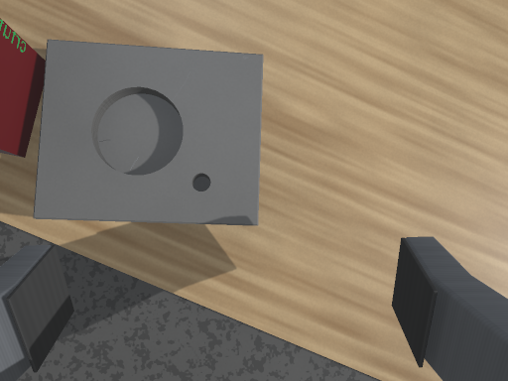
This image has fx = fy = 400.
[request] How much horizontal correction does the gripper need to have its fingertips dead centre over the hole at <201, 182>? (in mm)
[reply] 28
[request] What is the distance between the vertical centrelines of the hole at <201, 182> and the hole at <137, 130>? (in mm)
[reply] 26
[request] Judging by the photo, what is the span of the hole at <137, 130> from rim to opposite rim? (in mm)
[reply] 29
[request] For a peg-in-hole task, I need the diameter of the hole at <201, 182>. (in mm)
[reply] 6
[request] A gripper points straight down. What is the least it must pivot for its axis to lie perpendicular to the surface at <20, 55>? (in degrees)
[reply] 90
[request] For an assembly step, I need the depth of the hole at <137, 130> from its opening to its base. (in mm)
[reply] 7
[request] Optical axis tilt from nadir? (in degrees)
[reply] 7
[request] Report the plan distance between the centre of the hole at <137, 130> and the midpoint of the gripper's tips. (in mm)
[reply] 52
